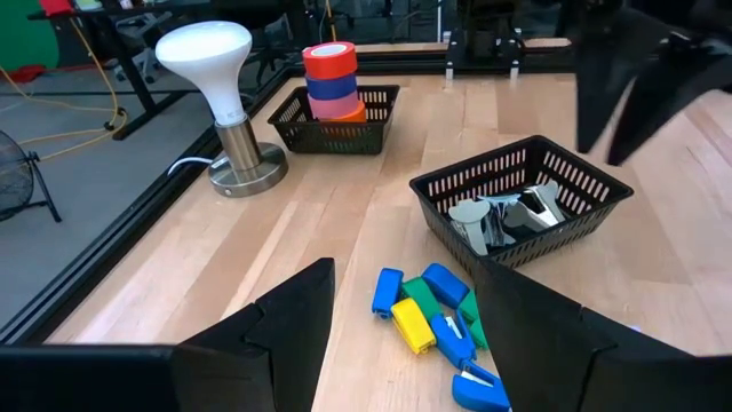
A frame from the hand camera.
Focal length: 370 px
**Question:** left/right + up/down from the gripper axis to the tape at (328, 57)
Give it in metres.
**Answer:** Go 0.058 metres to the left and 0.076 metres up.

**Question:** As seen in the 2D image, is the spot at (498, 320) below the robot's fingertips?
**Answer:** Yes.

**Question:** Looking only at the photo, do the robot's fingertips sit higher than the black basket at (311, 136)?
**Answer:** No.

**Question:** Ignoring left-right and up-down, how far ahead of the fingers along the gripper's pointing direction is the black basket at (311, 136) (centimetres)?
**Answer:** About 39.1 centimetres, forward only.

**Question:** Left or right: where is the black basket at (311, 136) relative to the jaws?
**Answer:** The black basket at (311, 136)? left.

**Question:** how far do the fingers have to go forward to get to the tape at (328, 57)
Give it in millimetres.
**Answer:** Approx. 365 millimetres.

